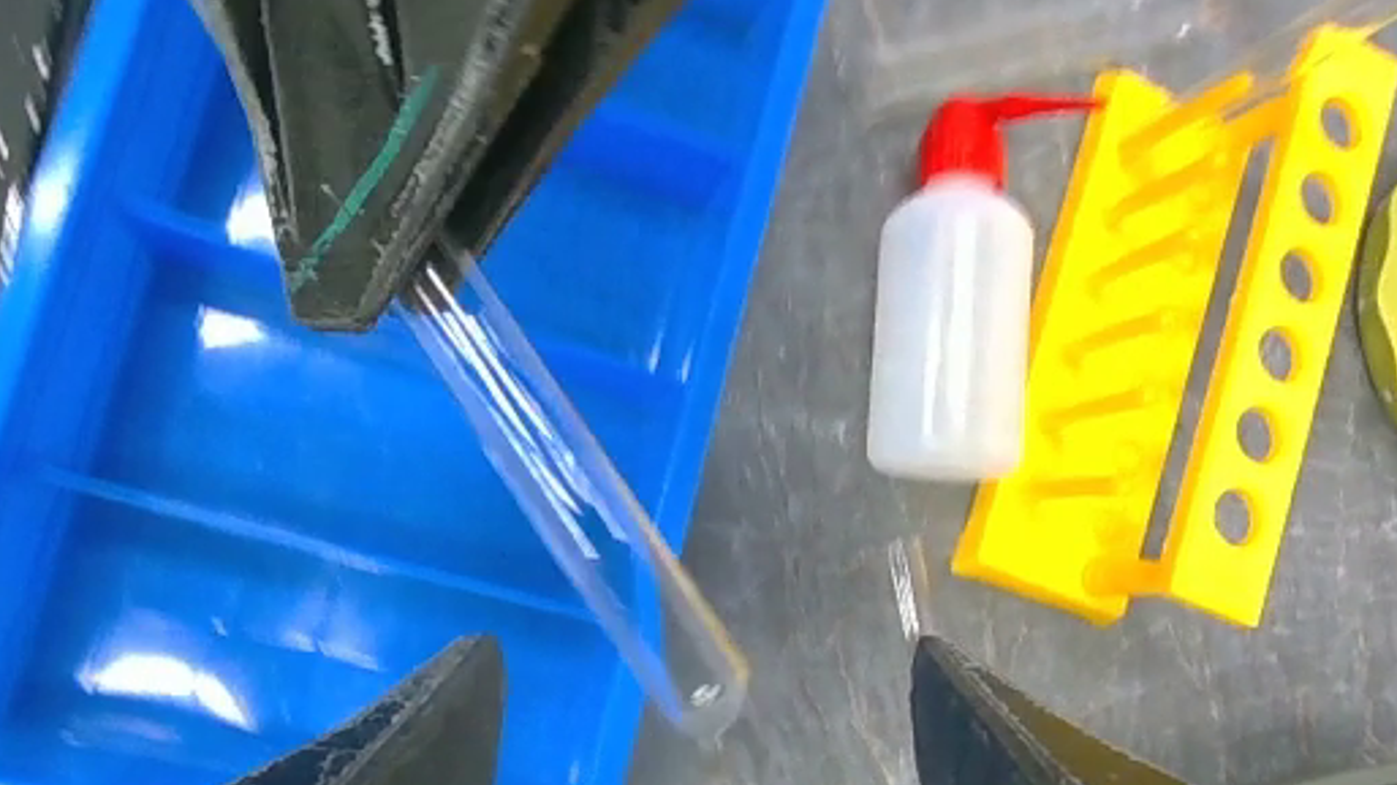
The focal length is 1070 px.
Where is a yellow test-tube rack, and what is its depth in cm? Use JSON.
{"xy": [1055, 533], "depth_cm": 44.2}
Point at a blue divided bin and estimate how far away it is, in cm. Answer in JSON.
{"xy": [210, 520], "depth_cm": 33.7}
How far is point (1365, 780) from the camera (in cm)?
42.2
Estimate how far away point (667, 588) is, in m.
0.160
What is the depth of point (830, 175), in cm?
43.9
